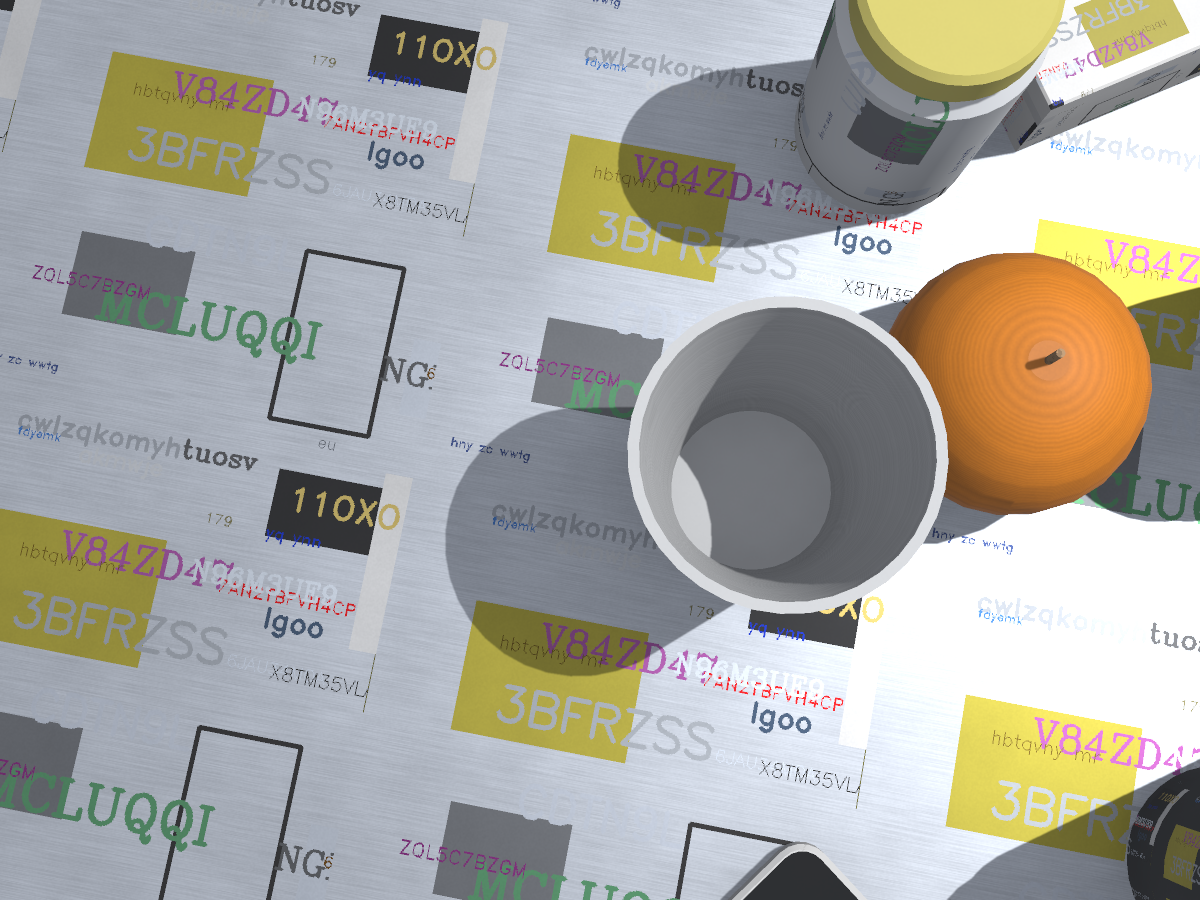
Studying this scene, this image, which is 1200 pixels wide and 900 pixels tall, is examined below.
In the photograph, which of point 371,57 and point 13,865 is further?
point 371,57

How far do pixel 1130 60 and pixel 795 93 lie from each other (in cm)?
10.8

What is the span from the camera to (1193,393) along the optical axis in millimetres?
454

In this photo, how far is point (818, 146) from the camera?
0.434 metres

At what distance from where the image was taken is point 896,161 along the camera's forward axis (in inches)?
16.03

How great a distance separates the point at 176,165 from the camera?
46.7 centimetres

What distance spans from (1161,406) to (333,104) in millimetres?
299

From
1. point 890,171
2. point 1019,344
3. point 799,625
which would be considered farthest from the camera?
point 799,625

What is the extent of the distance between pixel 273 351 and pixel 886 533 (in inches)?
8.44

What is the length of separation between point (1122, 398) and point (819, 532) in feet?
0.345

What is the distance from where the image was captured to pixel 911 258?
461 millimetres

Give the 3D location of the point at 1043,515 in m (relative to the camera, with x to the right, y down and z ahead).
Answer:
(0.146, 0.022, 0.449)

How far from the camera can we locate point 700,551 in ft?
1.442

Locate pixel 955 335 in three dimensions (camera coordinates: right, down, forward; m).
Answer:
(0.102, -0.033, 0.389)

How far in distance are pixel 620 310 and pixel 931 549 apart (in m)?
0.130

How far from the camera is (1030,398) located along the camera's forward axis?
380mm

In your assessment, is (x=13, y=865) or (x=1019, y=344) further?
(x=13, y=865)

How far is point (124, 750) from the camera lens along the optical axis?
44.1 centimetres

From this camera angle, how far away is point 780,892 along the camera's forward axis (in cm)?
42.6

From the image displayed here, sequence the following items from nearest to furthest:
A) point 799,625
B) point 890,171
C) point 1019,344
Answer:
point 1019,344
point 890,171
point 799,625

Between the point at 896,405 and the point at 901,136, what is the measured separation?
3.10 inches

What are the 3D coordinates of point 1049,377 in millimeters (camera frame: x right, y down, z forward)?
(126, -20, 380)
